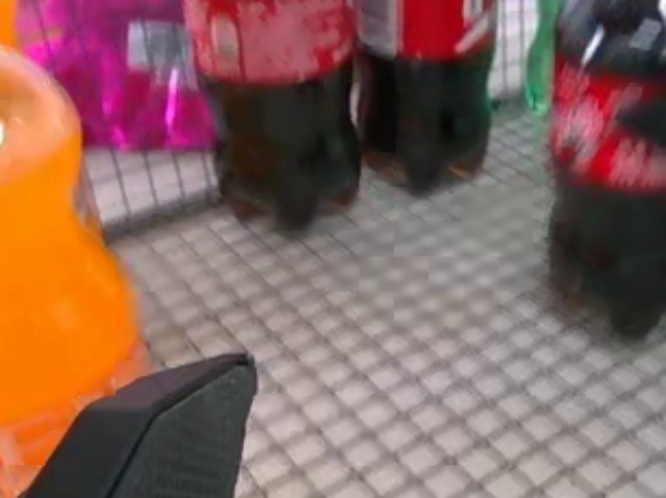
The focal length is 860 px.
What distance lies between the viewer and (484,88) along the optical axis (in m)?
0.371

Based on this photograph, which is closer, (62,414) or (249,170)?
(62,414)

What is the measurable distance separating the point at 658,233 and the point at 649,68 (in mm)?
55

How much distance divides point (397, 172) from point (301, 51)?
8.5 centimetres

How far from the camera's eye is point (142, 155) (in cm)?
43.9

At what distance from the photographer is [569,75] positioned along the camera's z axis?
26.0 cm

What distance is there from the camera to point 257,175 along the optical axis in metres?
0.349

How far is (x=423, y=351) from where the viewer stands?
30.3 centimetres

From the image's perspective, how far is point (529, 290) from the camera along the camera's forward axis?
0.330 metres

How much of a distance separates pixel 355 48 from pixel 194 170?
105mm

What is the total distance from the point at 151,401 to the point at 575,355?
0.234 metres

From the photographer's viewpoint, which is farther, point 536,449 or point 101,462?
point 536,449

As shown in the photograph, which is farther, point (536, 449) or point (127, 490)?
point (536, 449)

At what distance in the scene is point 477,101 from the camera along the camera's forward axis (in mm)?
371

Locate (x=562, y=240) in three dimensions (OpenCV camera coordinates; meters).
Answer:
(0.079, -0.003, 0.289)

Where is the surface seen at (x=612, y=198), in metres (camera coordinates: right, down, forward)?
(0.088, -0.016, 0.263)

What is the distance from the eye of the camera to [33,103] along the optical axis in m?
0.184

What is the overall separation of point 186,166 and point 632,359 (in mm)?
235

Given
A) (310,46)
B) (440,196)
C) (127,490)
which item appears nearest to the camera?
(127,490)

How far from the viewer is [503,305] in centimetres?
32.2

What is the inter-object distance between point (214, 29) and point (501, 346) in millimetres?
155

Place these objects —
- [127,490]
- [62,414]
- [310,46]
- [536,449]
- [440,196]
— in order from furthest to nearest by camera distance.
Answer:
[440,196], [310,46], [536,449], [62,414], [127,490]

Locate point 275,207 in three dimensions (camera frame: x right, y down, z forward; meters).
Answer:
(-0.022, -0.016, 0.354)
